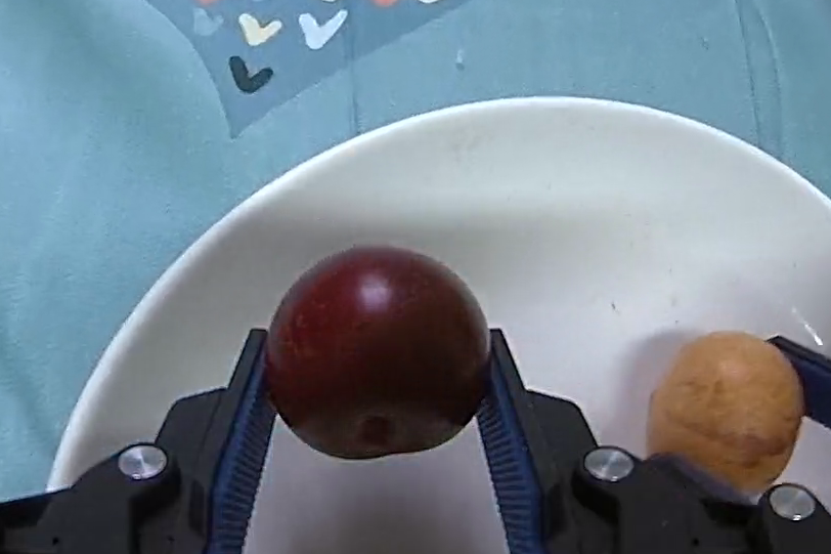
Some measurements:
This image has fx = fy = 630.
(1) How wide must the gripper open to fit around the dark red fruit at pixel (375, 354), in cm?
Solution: around 3.7 centimeters
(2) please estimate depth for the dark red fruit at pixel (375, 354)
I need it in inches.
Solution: around 3.7 inches
